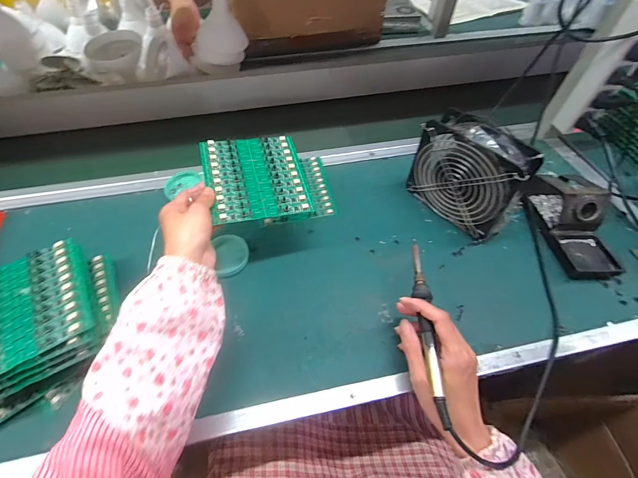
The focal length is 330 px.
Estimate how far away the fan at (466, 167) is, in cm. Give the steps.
Edge pixels: (422, 128), (521, 191)
Real size: about 17.7 cm
Size in pixels = sqrt((521 - 422)^2 + (191 - 128)^2) = 117 px
Distance = focal length * real size / size in pixels = 330 * 17.7 / 117 = 49.9 cm
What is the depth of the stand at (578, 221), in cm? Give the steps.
Edge pixels: (573, 177), (573, 279)
Real size: about 15.1 cm
Size in pixels = 279 - 177 = 102 px
Distance = focal length * real size / size in pixels = 330 * 15.1 / 102 = 48.9 cm
